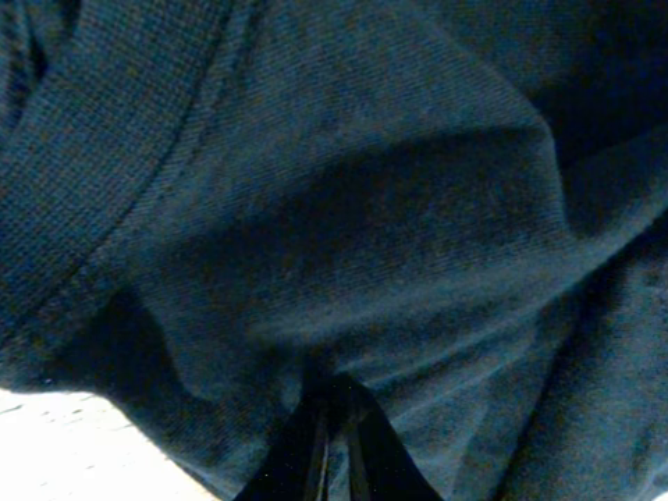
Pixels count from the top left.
Input: pixel (526, 479) or pixel (288, 80) nearer to camera
Reply in plain English.
Output: I'd say pixel (288, 80).
Input: Depth estimate for pixel (195, 234), please. Reply in plain English.
Output: Pixel (195, 234) sits about 0.075 m away.
Input: Need depth of pixel (330, 125) from the camera. Reply in plain English.
Output: I'd say 0.073 m.
Input: Need depth of pixel (36, 359) from the camera. Reply in plain English.
Output: It's about 0.073 m away.
Input: Pixel (233, 355) is how far from the camera? Reply in plain English.
Output: Looks like 0.083 m.
Input: What's the depth to pixel (362, 173)? Reply in plain English.
Output: Looks like 0.079 m.
